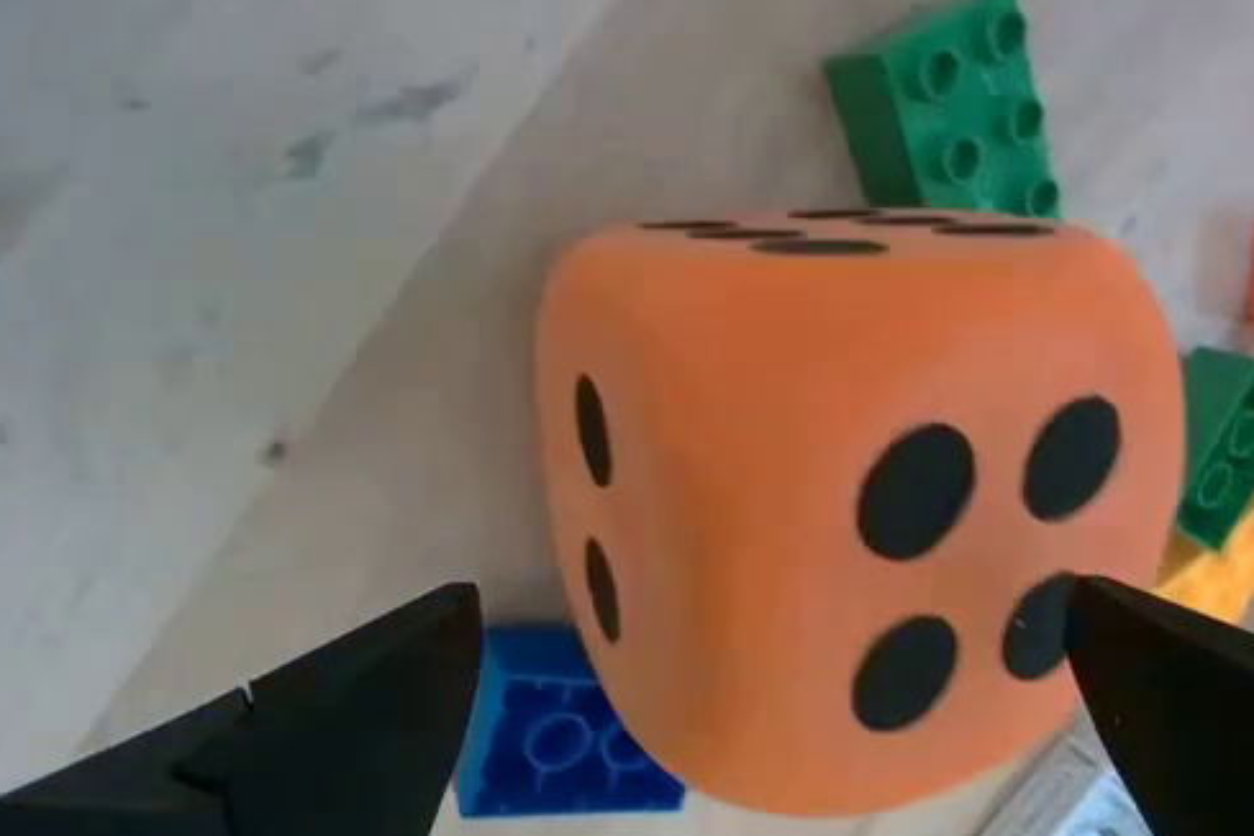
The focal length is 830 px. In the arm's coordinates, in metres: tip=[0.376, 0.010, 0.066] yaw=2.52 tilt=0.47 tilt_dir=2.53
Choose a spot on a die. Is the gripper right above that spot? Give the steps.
Die: pixel (852, 506)
Where the gripper would land: (768, 607)
Gap right in the picture ≈ 0.003 m
Gap up in the picture ≈ 0.018 m
Picture right, in the arm's axes = (cos(yaw), sin(yaw)) = (cos(2.52), sin(2.52)) = (-0.813, 0.582)
Picture up, in the arm's axes = (-sin(yaw), cos(yaw)) = (-0.582, -0.813)
Move = gap right · picture right + gap up · picture up = 0.003 · (-0.813, 0.582) + 0.018 · (-0.582, -0.813) = (-0.013, -0.013) m
New position = tip + move = (0.376, 0.010) + (-0.013, -0.013) = (0.363, -0.003) m
Length of the move = √((-0.013)² + (-0.013)²) = 0.018 m
Lined up (within 0.02 m)? 0.018 < 0.02, so yes
